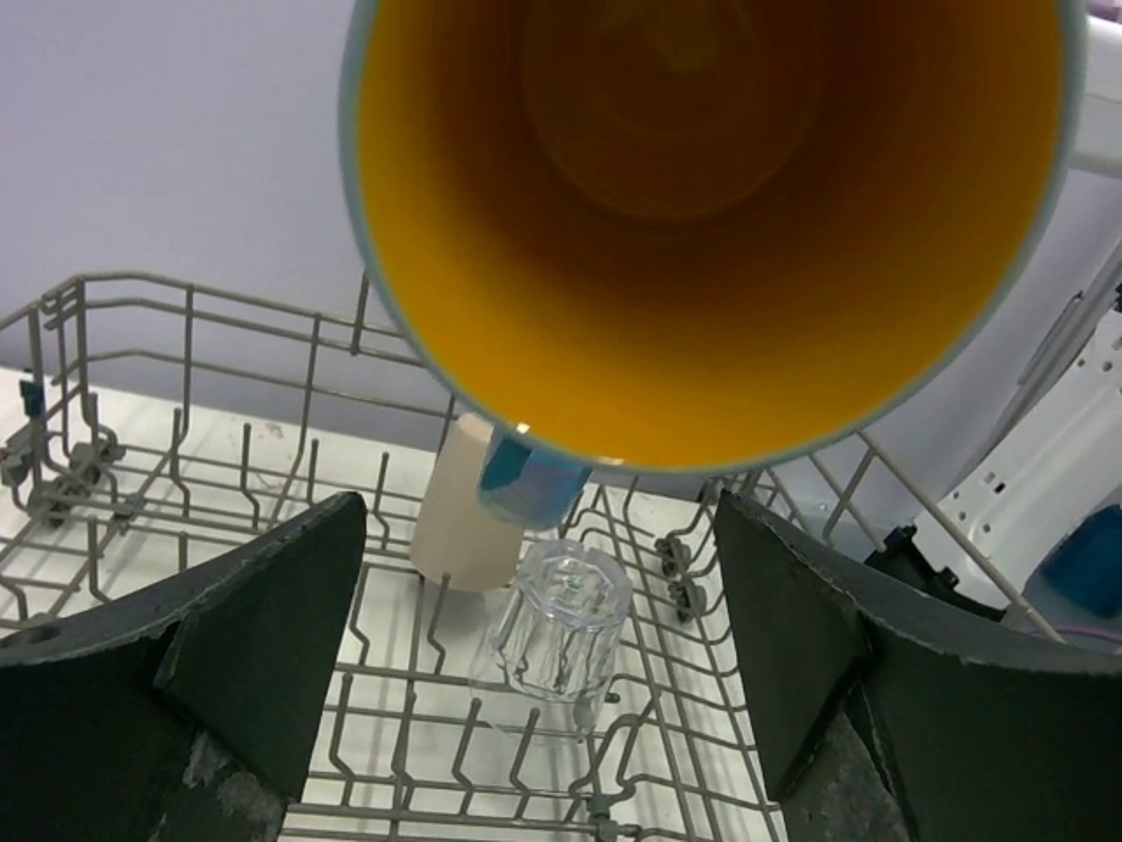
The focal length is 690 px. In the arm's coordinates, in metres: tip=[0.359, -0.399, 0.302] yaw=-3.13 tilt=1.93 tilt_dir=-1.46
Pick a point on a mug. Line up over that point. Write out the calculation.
Mug: pixel (684, 235)
Going straight down, the gripper lands at: (534, 539)
Error right in the image ≈ 0.018 m
Error up in the image ≈ 0.041 m
Image right, in the arm's axes = (cos(yaw), sin(yaw)) = (cos(-3.13), sin(-3.13)) = (-1.000, -0.012)
Image up, in the arm's axes = (-sin(yaw), cos(yaw)) = (0.012, -1.000)
Move = error right × image right + error up × image up = 0.018 × (-1.000, -0.012) + 0.041 × (0.012, -1.000) = (-0.018, -0.041) m
Target = tip + move = (0.359, -0.399) + (-0.018, -0.041) = (0.341, -0.440) m
Length of the move = √((-0.018)² + (-0.041)²) = 0.045 m
Lined up before moving (within 0.02 m)? 0.045 ≥ 0.02, so no
